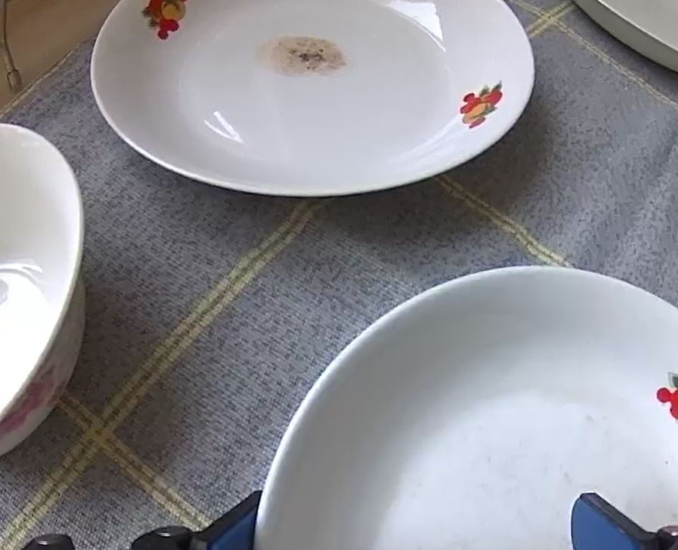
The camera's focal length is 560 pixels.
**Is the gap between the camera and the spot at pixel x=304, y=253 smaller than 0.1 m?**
no

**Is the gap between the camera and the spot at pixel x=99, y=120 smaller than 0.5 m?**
yes

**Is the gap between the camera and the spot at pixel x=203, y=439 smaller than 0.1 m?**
no

